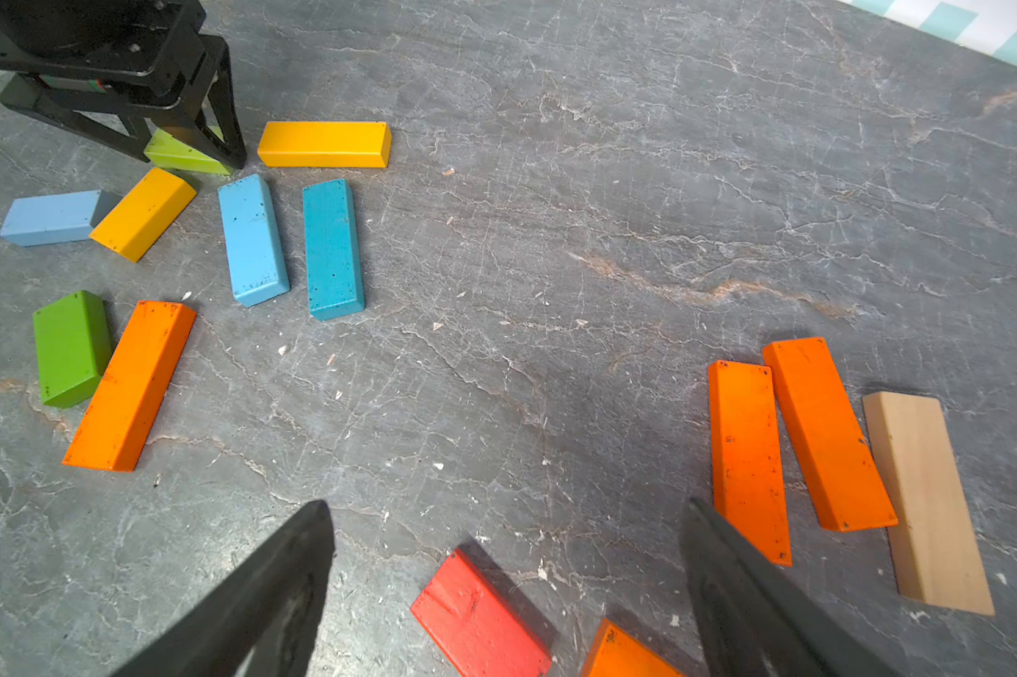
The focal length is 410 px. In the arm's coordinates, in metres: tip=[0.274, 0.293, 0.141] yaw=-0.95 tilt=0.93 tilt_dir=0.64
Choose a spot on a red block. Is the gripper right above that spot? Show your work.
Red block: at (486, 642)
Going straight down, the gripper lands at: (514, 528)
Gap right in the picture ≈ -0.013 m
Gap up in the picture ≈ -0.042 m
Picture right, in the arm's axes = (cos(yaw), sin(yaw)) = (cos(-0.95), sin(-0.95)) = (0.582, -0.813)
Picture up, in the arm's axes = (-sin(yaw), cos(yaw)) = (0.813, 0.582)
Move = gap right × picture right + gap up × picture up = -0.013 × (0.582, -0.813) + (-0.042) × (0.813, 0.582) = (-0.042, -0.014) m
Target = tip + move = (0.274, 0.293) + (-0.042, -0.014) = (0.232, 0.279) m
Length of the move = √((-0.042)² + (-0.014)²) = 0.044 m
Lined up (within 0.02 m)? 0.044 ≥ 0.02, so no
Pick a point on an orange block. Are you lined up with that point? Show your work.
Orange block: at (107, 444)
Going straight down, the gripper lands at: (514, 528)
Gap right in the picture ≈ -0.218 m
Gap up in the picture ≈ 0.035 m
Picture right, in the arm's axes = (cos(yaw), sin(yaw)) = (cos(-0.95), sin(-0.95)) = (0.582, -0.813)
Picture up, in the arm's axes = (-sin(yaw), cos(yaw)) = (0.813, 0.582)
Move = gap right × picture right + gap up × picture up = -0.218 × (0.582, -0.813) + 0.035 × (0.813, 0.582) = (-0.098, 0.198) m
Target = tip + move = (0.274, 0.293) + (-0.098, 0.198) = (0.176, 0.491) m
Length of the move = √((-0.098)² + 0.198²) = 0.221 m
Lined up (within 0.02 m)? 0.221 ≥ 0.02, so no
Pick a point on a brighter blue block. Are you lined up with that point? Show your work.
Brighter blue block: at (245, 200)
Going straight down, the gripper lands at: (514, 528)
Gap right in the picture ≈ -0.183 m
Gap up in the picture ≈ 0.185 m
Picture right, in the arm's axes = (cos(yaw), sin(yaw)) = (cos(-0.95), sin(-0.95)) = (0.582, -0.813)
Picture up, in the arm's axes = (-sin(yaw), cos(yaw)) = (0.813, 0.582)
Move = gap right × picture right + gap up × picture up = -0.183 × (0.582, -0.813) + 0.185 × (0.813, 0.582) = (0.044, 0.256) m
Target = tip + move = (0.274, 0.293) + (0.044, 0.256) = (0.318, 0.549) m
Length of the move = √(0.044² + 0.256²) = 0.260 m
Lined up (within 0.02 m)? 0.260 ≥ 0.02, so no
